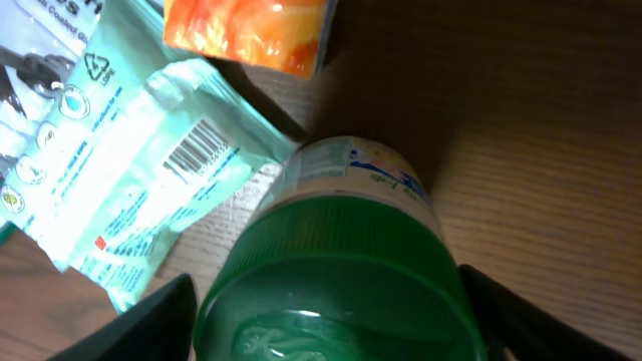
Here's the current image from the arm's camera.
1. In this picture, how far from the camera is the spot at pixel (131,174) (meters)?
0.124m
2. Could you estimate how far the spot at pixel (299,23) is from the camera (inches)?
3.8in
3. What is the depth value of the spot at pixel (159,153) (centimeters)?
12.0cm
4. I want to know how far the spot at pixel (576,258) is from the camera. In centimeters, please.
14.4cm
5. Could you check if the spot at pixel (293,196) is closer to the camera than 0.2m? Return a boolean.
true
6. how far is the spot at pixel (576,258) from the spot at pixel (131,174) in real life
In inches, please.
7.5in
